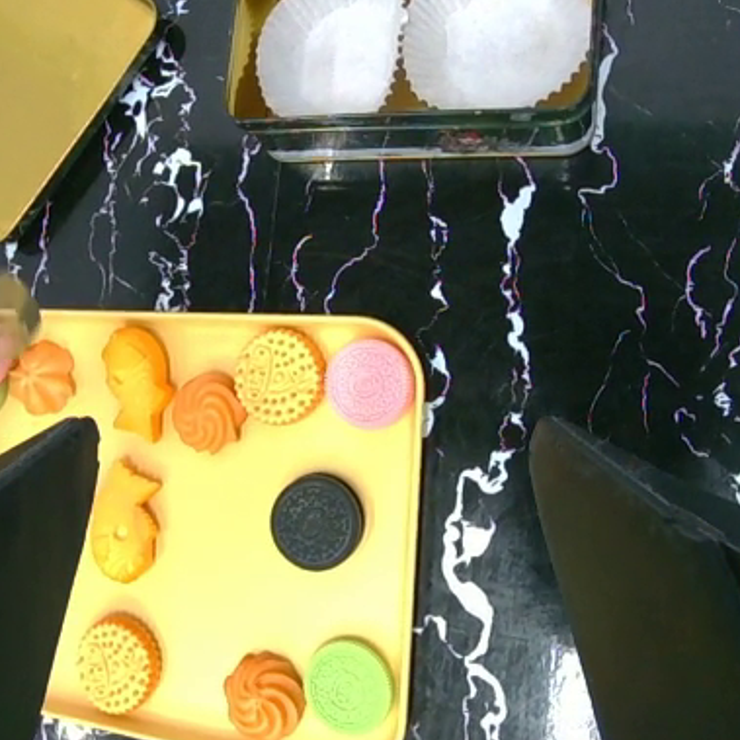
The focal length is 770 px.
Operator: Which side of the orange cookie at 120,651, right or left as the camera sees it, would you poke so that it slides farther from the black round cookie at 319,514?
Robot: right
Operator: If the camera image were flipped horizontally, on which side of the black round cookie at 319,514 would the orange cookie at 120,651 appear, left or right?
Robot: right
